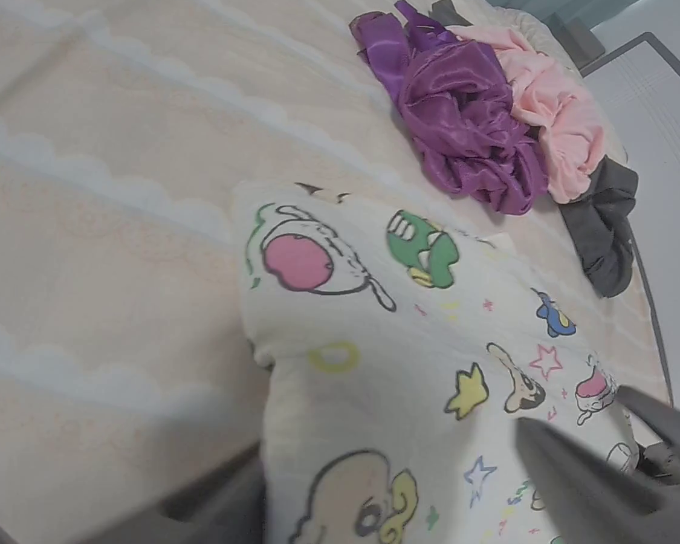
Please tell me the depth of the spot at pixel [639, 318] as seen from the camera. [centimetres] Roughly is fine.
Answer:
51
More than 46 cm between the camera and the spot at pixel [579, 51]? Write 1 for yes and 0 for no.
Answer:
1
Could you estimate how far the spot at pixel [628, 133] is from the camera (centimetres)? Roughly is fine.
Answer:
69
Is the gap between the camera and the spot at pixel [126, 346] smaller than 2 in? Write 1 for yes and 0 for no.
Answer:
0
